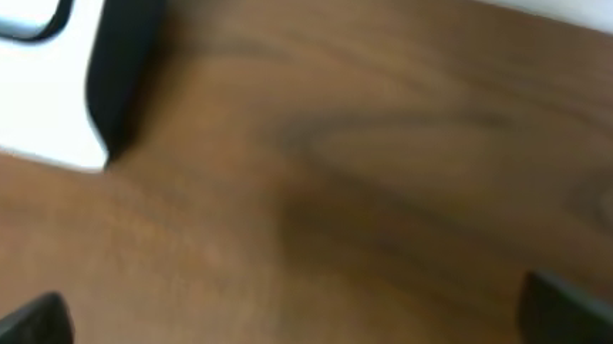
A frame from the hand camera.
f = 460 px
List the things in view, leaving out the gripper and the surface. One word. Device
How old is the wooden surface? The photo can't show how old the wooden surface is.
Estimate the true distance between the surface at (259,140) and the surface at (306,30). Use inches. 2.6 inches.
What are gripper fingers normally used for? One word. Grasping
Along the viewing direction, how far away is the surface at (319,88) (inches)? 8.8 inches.
How much larger is the depth of the surface at (592,158) than that of the point at (0,29) (inches)? 2.5 inches.
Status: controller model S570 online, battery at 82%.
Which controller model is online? The controller model online is S570.
